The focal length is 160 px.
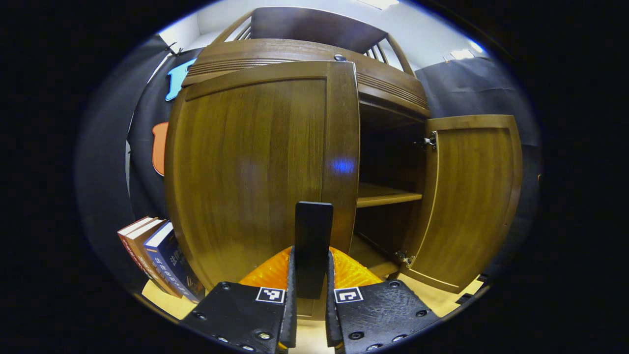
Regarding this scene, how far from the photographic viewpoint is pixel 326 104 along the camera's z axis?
148mm

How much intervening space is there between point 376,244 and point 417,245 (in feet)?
0.680

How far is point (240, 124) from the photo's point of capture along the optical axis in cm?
15.2

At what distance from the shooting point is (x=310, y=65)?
0.462ft

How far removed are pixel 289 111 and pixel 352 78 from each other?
8.7 cm

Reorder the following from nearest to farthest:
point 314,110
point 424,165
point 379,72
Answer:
point 314,110 → point 379,72 → point 424,165

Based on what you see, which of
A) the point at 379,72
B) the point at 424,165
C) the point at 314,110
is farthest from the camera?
the point at 424,165

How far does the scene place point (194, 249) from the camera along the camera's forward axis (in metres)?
0.172

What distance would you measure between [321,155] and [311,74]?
0.111 meters

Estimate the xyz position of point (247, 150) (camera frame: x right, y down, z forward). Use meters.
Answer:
(-0.068, -0.034, 0.155)

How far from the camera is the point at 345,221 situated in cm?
15.4

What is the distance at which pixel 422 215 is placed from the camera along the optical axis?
1.089 feet

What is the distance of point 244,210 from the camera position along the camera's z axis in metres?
0.161

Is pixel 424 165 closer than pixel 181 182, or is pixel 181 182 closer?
pixel 181 182

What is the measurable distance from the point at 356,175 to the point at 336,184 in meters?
0.022

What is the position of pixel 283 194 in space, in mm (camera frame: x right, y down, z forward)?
(-29, 18, 158)

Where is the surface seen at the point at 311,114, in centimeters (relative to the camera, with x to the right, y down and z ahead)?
(0.0, -7.6, 15.0)

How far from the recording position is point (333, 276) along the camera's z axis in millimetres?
85

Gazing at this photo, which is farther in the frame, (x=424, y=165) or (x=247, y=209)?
(x=424, y=165)

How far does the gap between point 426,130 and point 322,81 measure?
0.336m

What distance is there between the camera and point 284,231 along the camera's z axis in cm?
16.1

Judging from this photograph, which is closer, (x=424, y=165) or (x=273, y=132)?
(x=273, y=132)

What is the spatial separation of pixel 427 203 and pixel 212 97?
500mm
